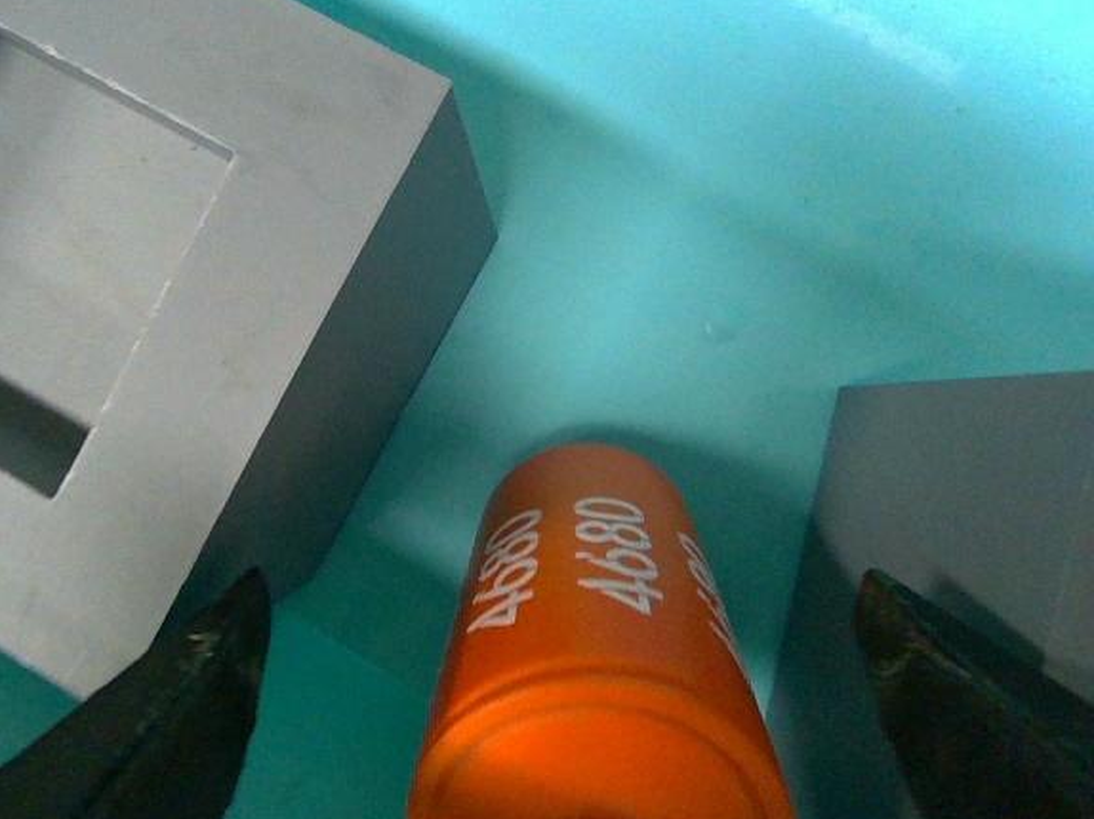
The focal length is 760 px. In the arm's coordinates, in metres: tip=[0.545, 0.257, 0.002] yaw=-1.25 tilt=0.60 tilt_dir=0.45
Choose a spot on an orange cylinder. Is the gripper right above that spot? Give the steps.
Orange cylinder: pixel (608, 684)
Where the gripper would land: (544, 588)
Offset right in the picture ≈ 0.006 m
Offset up in the picture ≈ -0.006 m
Picture right, in the arm's axes = (cos(yaw), sin(yaw)) = (cos(-1.25), sin(-1.25)) = (0.315, -0.949)
Picture up, in the arm's axes = (-sin(yaw), cos(yaw)) = (0.949, 0.315)
Move = offset right × picture right + offset up × picture up = 0.006 × (0.315, -0.949) + (-0.006) × (0.949, 0.315) = (-0.004, -0.008) m
Target = tip + move = (0.545, 0.257) + (-0.004, -0.008) = (0.541, 0.249) m
Distance to move = √((-0.004)² + (-0.008)²) = 0.009 m
Lined up (within 0.02 m)? 0.009 < 0.02, so yes
